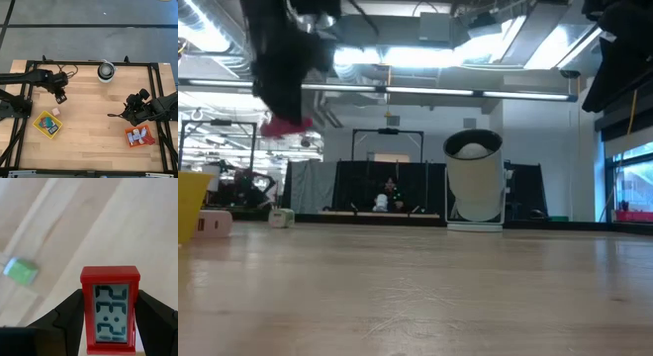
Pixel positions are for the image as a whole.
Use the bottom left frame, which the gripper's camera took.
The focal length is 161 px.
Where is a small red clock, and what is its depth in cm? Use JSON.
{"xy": [110, 311], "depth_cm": 9.7}
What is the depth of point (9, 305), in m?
0.245
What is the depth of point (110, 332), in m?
0.101
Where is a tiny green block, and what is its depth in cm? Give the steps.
Pixel: (20, 271)
Opposite edges: (7, 263), (35, 277)
Span in the image = sqrt((35 - 7)**2 + (277 - 263)**2) = 31 px
Physical span ~ 4.4 cm
Depth = focal length * physical span / span in the image = 161 * 4.4 / 31 = 22.9 cm
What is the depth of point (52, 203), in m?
0.241
